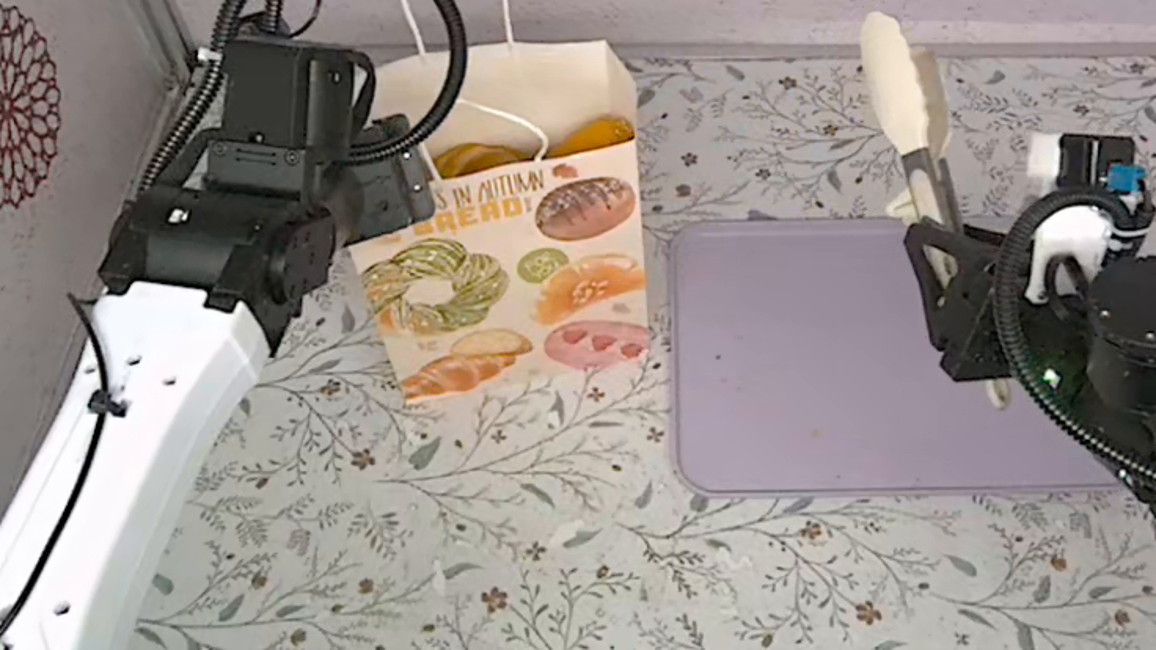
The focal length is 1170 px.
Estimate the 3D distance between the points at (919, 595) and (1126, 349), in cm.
43.8
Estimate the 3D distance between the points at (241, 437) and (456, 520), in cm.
20.0
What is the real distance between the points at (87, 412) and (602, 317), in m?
0.512
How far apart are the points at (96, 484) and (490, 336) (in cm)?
48.5
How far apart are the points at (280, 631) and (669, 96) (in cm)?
61.4
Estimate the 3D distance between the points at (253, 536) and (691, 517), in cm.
34.0
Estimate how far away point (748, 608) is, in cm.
87.5
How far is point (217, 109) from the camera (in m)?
0.577
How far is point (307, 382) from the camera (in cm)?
99.6
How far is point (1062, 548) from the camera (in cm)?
90.3
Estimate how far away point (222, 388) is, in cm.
50.4
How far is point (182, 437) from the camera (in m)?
0.481
